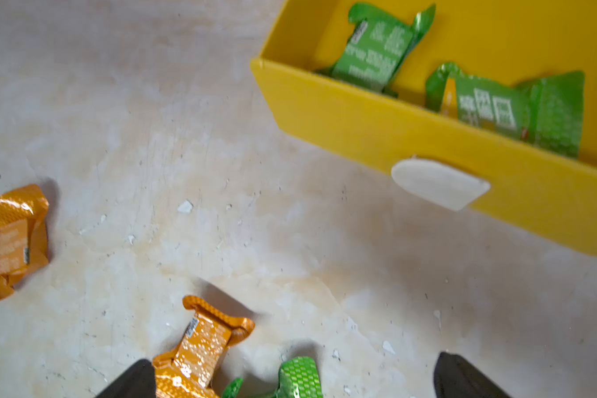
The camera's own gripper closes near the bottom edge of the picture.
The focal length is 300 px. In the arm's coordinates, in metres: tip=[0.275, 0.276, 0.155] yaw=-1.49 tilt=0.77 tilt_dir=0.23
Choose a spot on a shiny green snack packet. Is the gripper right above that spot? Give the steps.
Shiny green snack packet: at (383, 40)
Where the gripper would land: (325, 331)
Offset right in the image ≈ 0.043 m
Offset up in the image ≈ 0.154 m
Image right, in the arm's axes = (cos(yaw), sin(yaw)) = (cos(-1.49), sin(-1.49)) = (0.081, -0.997)
Image up, in the arm's axes = (-sin(yaw), cos(yaw)) = (0.997, 0.081)
Move = offset right × image right + offset up × image up = 0.043 × (0.081, -0.997) + 0.154 × (0.997, 0.081) = (0.157, -0.030) m
New position = tip + move = (0.275, 0.276) + (0.157, -0.030) = (0.432, 0.246) m
Length of the move = √(0.157² + (-0.030)²) = 0.160 m
Lined up (within 0.02 m)? 0.160 ≥ 0.02, so no
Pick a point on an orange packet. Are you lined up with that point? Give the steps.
Orange packet: at (6, 224)
Where the gripper would land: (325, 331)
Offset right in the image ≈ -0.279 m
Offset up in the image ≈ 0.079 m
Image right, in the arm's axes = (cos(yaw), sin(yaw)) = (cos(-1.49), sin(-1.49)) = (0.081, -0.997)
Image up, in the arm's axes = (-sin(yaw), cos(yaw)) = (0.997, 0.081)
Move = offset right × image right + offset up × image up = -0.279 × (0.081, -0.997) + 0.079 × (0.997, 0.081) = (0.056, 0.285) m
New position = tip + move = (0.275, 0.276) + (0.056, 0.285) = (0.331, 0.561) m
Length of the move = √(0.056² + 0.285²) = 0.290 m
Lined up (within 0.02 m)? 0.290 ≥ 0.02, so no
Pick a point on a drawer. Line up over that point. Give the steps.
Drawer: at (538, 13)
Where the gripper would land: (325, 331)
Offset right in the image ≈ 0.137 m
Offset up in the image ≈ 0.175 m
Image right, in the arm's axes = (cos(yaw), sin(yaw)) = (cos(-1.49), sin(-1.49)) = (0.081, -0.997)
Image up, in the arm's axes = (-sin(yaw), cos(yaw)) = (0.997, 0.081)
Move = offset right × image right + offset up × image up = 0.137 × (0.081, -0.997) + 0.175 × (0.997, 0.081) = (0.186, -0.122) m
New position = tip + move = (0.275, 0.276) + (0.186, -0.122) = (0.461, 0.154) m
Length of the move = √(0.186² + (-0.122)²) = 0.222 m
Already lined up (within 0.02 m)? 0.222 ≥ 0.02, so no
